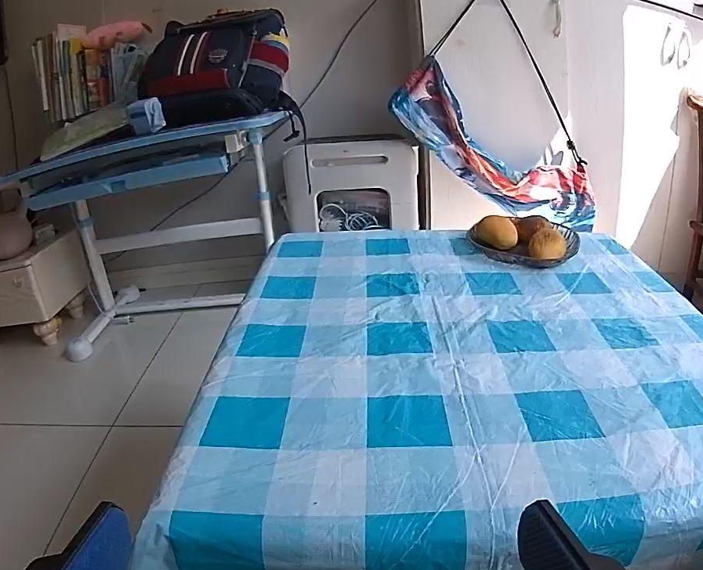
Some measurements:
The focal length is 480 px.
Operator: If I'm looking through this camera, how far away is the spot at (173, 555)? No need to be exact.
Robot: 23 cm
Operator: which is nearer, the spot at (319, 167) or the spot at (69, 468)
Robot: the spot at (69, 468)
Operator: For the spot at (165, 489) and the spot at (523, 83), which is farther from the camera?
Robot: the spot at (523, 83)
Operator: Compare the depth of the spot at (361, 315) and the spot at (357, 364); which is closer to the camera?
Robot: the spot at (357, 364)
